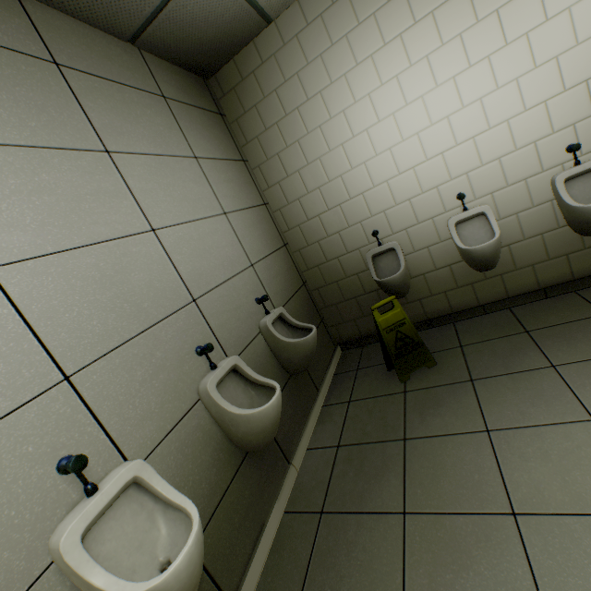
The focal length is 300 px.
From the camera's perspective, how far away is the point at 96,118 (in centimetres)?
170

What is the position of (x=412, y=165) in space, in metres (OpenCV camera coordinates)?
(1.07, -1.19, 2.71)

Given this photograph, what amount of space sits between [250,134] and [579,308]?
3372mm

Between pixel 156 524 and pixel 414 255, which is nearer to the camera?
pixel 156 524

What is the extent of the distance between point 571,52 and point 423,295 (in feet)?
6.93

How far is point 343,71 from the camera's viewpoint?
2.62m

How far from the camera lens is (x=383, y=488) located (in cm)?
176

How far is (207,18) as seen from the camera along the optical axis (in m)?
2.27

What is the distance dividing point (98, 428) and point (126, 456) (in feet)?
0.57

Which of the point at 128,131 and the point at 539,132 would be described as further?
the point at 539,132

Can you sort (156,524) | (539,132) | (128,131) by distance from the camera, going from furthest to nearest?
(539,132)
(128,131)
(156,524)

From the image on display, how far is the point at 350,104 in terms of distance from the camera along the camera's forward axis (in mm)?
2699

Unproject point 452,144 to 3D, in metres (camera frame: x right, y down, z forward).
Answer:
(1.36, -1.31, 2.56)

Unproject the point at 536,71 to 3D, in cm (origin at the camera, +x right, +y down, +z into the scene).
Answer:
(182, -169, 223)

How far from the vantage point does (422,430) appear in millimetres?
2006

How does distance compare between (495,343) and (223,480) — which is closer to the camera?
(223,480)

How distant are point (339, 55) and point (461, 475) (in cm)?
328

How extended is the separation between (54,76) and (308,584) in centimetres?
292

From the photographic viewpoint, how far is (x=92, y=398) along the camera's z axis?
123 cm

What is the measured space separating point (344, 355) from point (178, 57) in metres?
3.32

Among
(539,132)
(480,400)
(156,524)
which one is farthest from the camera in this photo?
(539,132)

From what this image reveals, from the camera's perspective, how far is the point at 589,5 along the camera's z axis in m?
2.03

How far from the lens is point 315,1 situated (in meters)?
2.51
